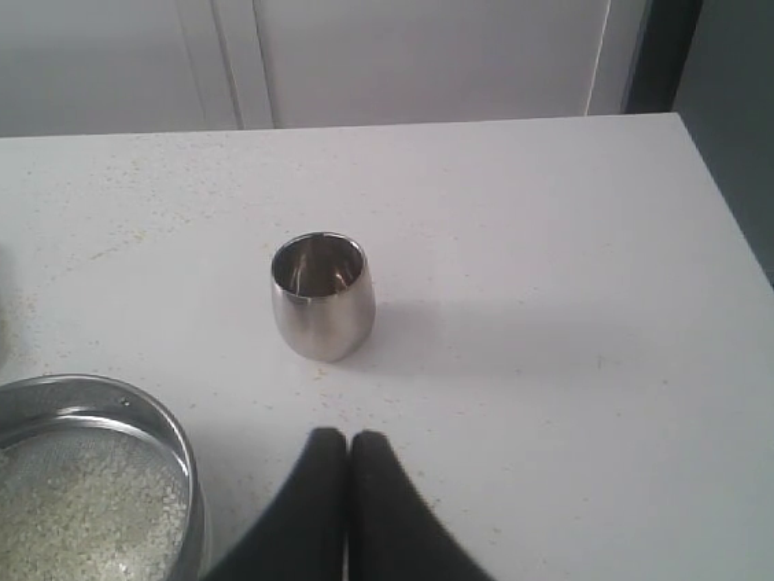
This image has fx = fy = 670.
Looking at this photo, which side of the sieve near (73, 460) holds the smooth round steel cup near (320, 278), right or left? -> right
In a copy of this image mirrored top-to-bottom, is the smooth round steel cup near (320, 278) to the right or left of the sieve near (73, 460)? -> right
